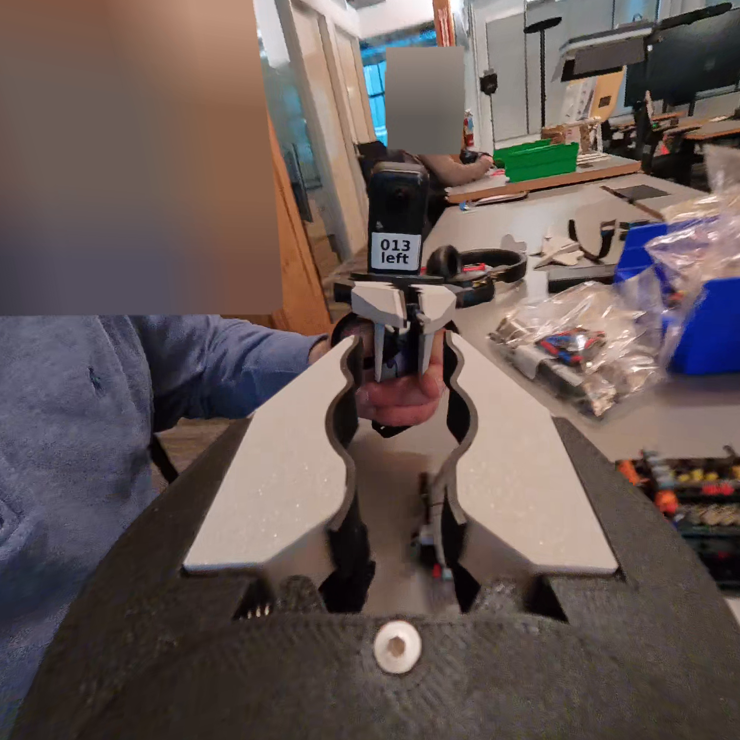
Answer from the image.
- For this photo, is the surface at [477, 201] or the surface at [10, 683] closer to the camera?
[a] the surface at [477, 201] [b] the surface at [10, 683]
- b
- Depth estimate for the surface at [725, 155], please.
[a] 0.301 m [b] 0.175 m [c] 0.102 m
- a
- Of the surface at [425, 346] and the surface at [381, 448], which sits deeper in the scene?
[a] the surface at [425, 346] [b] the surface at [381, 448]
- b
